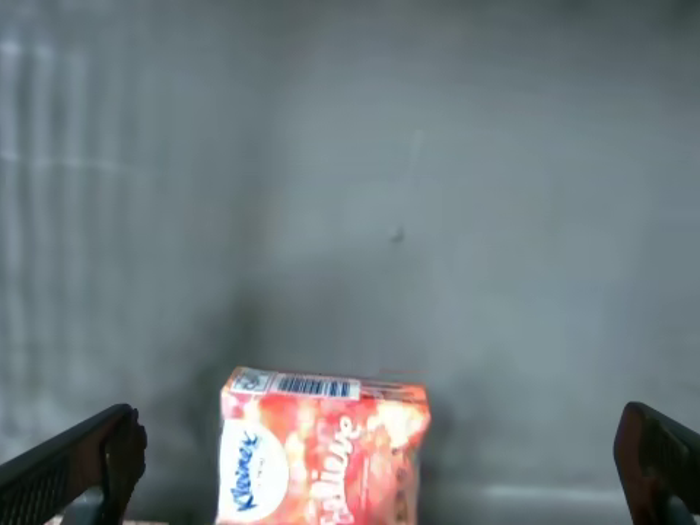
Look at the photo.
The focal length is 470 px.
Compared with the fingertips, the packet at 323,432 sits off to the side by 2 cm to the left.
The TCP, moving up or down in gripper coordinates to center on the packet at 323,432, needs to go 5 cm down.
